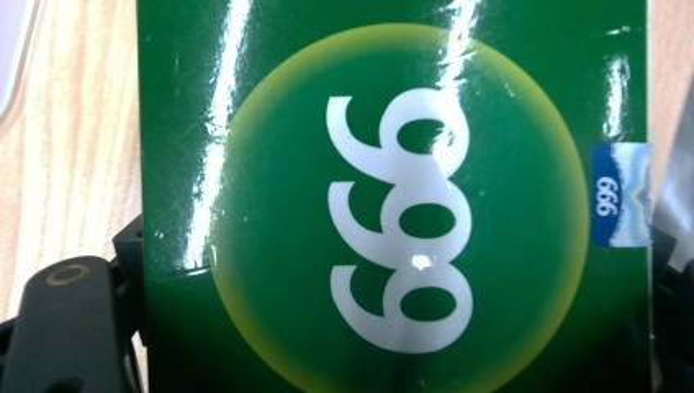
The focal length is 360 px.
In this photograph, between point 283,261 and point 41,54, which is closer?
point 283,261

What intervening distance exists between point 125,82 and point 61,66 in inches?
0.91

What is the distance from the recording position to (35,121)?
0.124 meters

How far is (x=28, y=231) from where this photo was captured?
0.407ft

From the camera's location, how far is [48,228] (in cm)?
12.4

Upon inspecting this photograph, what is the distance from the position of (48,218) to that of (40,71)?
52 millimetres

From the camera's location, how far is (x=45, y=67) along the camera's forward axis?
0.124 m

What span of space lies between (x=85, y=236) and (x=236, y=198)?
0.097 m

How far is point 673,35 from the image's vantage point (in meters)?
0.125

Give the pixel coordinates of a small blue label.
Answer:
(621, 195)

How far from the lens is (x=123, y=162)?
124 mm

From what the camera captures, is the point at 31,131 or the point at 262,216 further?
the point at 31,131

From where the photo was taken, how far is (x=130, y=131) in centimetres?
12.4

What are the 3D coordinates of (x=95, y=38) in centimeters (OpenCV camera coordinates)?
(-8.8, -5.6, 12.4)

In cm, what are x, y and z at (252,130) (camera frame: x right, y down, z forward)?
(-1.6, -1.1, 6.1)

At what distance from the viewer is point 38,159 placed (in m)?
0.124
